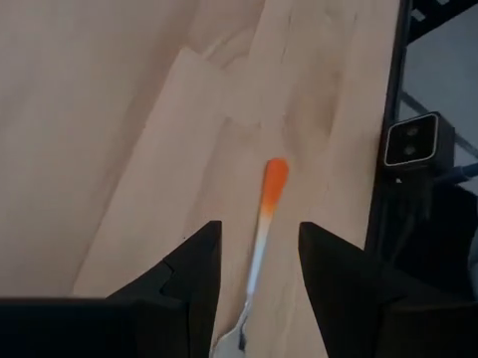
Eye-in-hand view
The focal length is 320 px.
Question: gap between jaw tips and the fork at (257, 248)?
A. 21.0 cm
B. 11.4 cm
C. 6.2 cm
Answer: B. 11.4 cm

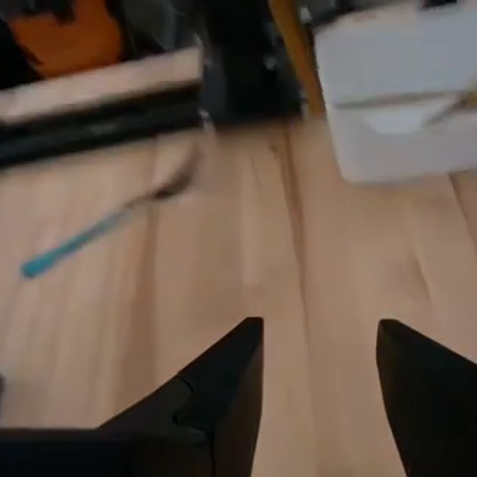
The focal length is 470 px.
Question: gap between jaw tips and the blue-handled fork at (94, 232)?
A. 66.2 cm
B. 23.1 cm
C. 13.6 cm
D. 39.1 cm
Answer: D. 39.1 cm

